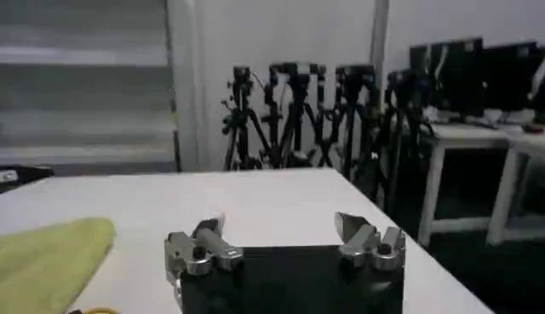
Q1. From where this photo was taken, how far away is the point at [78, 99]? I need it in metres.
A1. 1.354 metres

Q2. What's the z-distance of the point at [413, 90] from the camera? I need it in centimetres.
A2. 132.2 centimetres

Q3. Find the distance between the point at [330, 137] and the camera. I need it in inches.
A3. 59.0 inches

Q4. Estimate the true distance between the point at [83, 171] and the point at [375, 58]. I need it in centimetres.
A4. 174.5 centimetres

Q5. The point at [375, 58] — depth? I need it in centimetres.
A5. 173.0 centimetres

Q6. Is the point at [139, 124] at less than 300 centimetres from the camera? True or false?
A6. true

